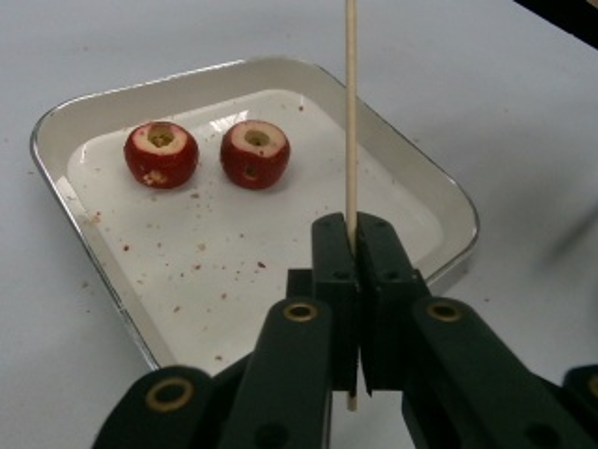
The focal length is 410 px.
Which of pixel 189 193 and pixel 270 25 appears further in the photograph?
pixel 270 25

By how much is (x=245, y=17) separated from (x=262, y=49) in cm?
4.1

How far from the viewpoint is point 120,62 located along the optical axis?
0.227 metres

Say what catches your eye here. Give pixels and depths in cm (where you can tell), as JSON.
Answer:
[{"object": "shallow white rectangular metal tray", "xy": [88, 247], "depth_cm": 13.2}, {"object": "thin pale wooden skewer", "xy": [348, 113]}]

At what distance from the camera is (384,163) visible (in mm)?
210

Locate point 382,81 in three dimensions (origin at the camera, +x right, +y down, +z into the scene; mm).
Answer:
(56, -96, 271)

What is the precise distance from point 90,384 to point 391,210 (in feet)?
0.458

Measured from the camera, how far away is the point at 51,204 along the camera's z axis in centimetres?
16.2

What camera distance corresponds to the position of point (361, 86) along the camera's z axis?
26.1cm

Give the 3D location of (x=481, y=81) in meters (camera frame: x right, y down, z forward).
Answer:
(0.137, -0.108, 0.301)

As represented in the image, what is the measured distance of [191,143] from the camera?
170mm

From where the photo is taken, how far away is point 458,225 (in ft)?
0.602

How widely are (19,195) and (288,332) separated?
0.488ft

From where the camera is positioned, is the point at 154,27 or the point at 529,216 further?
the point at 154,27

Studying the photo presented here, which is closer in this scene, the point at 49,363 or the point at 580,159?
the point at 49,363

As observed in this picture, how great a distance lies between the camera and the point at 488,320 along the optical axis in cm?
16.7

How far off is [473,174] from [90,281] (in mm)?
198

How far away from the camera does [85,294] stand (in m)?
0.142
